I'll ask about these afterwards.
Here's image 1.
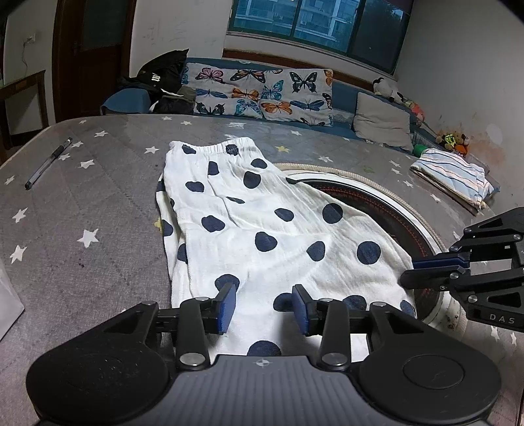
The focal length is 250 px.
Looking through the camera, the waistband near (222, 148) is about 0.30 metres away.
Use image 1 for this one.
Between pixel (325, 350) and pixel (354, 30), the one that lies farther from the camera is pixel (354, 30).
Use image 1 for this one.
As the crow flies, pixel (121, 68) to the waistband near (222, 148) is 2.06 metres.
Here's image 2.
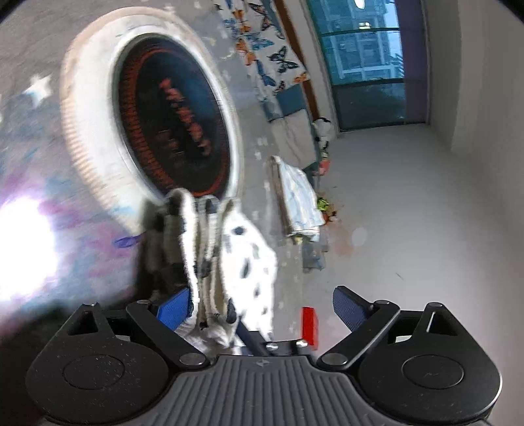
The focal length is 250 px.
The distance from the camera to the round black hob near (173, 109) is 0.23 metres.
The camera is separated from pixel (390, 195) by 2.32 metres.
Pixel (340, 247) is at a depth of 2.18 metres.
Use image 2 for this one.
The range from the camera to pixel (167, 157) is 0.22 metres.
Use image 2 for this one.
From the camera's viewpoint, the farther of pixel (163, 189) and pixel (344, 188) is pixel (344, 188).
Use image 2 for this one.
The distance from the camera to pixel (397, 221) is 2.14 metres.
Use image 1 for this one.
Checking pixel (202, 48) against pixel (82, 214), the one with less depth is pixel (82, 214).
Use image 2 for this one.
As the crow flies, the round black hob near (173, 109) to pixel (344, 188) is 2.54 metres.
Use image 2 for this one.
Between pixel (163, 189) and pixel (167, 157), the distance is 0.04 metres.
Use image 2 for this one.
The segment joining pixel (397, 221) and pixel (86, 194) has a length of 2.46 metres.
